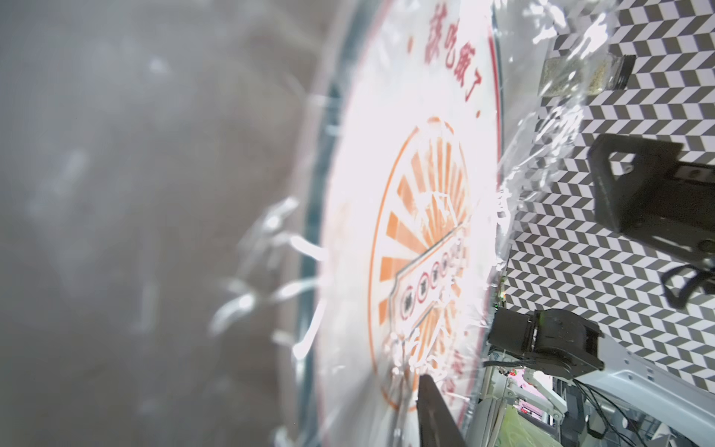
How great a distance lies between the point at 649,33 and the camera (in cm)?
42.7

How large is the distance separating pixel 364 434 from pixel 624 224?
0.758 feet

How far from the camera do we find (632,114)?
18.30 inches

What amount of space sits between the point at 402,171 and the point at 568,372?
1.351 feet

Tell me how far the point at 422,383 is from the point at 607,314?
2.511ft

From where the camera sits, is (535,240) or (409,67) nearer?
(409,67)

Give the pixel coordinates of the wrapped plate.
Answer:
(368, 155)

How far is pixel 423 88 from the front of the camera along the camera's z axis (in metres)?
0.07

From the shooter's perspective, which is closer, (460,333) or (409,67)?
(409,67)

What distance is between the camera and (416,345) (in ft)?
0.39

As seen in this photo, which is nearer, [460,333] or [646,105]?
[460,333]

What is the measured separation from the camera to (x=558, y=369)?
0.33m

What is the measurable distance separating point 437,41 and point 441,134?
2.7 cm

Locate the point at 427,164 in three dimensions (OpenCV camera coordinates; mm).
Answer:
(22, -21, 89)

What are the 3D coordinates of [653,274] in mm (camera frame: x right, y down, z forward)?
(596, 88, 514)

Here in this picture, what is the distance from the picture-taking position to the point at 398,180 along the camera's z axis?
74 mm

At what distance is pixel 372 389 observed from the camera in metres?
0.10

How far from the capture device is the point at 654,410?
1.042ft
